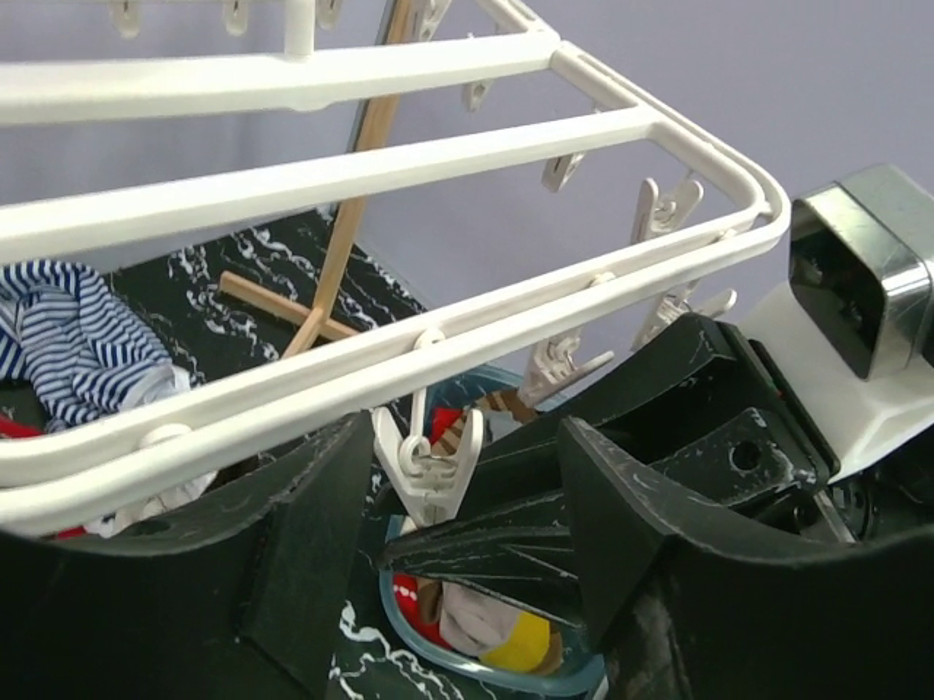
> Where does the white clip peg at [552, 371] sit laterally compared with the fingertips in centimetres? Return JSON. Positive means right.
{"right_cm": 3.6}
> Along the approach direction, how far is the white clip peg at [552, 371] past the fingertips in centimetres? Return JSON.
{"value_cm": 6.5}
